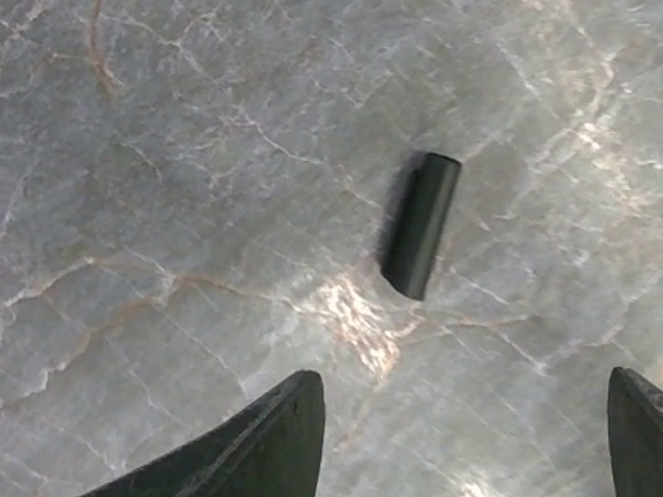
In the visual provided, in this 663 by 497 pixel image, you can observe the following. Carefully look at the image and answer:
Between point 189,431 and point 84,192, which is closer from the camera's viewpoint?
point 84,192

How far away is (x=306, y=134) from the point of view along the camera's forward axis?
0.196 metres

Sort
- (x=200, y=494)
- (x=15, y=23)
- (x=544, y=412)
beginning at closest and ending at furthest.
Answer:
(x=200, y=494)
(x=15, y=23)
(x=544, y=412)

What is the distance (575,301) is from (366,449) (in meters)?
0.085

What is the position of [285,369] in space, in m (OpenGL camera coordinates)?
(-0.013, -0.037, -0.216)

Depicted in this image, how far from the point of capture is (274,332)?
21.2 cm

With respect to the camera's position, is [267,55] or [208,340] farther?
[208,340]

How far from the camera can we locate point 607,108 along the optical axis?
202 millimetres

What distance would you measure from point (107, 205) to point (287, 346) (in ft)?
0.204

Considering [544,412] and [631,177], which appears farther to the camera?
[544,412]

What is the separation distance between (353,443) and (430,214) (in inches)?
3.19

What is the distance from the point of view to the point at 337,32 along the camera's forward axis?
0.620 ft

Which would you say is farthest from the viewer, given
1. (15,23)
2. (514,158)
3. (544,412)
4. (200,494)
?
(544,412)

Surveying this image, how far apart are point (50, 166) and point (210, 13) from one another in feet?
0.182

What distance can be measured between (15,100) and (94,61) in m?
0.021

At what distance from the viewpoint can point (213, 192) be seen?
7.80 inches

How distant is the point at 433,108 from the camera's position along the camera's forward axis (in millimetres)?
197

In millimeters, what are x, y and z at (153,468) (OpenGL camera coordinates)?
(-24, -30, -99)

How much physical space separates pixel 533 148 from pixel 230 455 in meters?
0.139

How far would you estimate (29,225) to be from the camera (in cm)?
19.7

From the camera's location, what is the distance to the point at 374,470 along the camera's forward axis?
23.0cm

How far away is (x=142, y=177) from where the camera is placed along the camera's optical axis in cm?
19.5

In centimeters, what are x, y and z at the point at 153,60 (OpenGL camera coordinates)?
(-4.2, 4.6, -18.8)
